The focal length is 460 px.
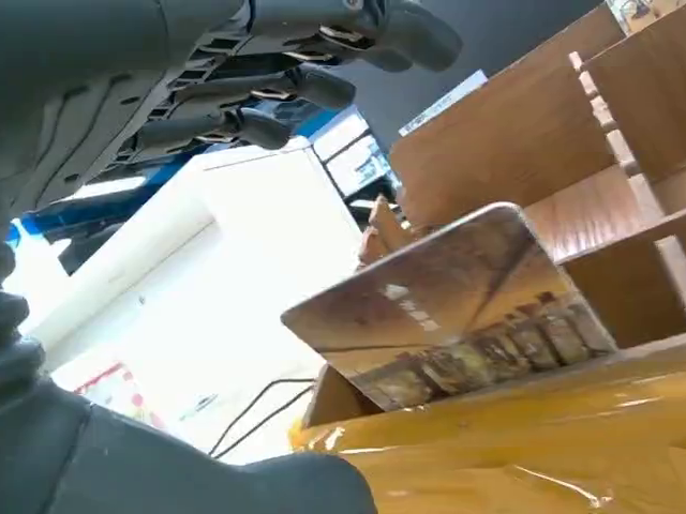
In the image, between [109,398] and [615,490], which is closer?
[615,490]

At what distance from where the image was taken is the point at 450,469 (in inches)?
3.85

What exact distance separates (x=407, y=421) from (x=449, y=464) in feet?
0.04

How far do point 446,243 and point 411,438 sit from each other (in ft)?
0.16

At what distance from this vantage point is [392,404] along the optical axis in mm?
109

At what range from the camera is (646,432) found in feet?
0.26

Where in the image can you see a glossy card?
(447, 305)

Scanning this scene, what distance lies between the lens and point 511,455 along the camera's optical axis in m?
0.09

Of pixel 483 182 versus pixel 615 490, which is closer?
pixel 615 490

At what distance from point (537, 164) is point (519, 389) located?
15.0cm

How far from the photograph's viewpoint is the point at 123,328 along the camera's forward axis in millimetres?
768

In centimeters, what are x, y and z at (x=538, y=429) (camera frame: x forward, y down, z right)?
(8.7, 3.3, 3.7)

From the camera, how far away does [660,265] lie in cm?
9.8

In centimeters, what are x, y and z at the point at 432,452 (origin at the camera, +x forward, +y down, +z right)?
(9.9, 4.2, 1.9)

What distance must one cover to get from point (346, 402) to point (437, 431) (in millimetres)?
41

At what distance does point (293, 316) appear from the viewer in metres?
0.10

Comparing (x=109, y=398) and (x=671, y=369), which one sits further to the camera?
(x=109, y=398)

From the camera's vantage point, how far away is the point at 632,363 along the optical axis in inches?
3.15
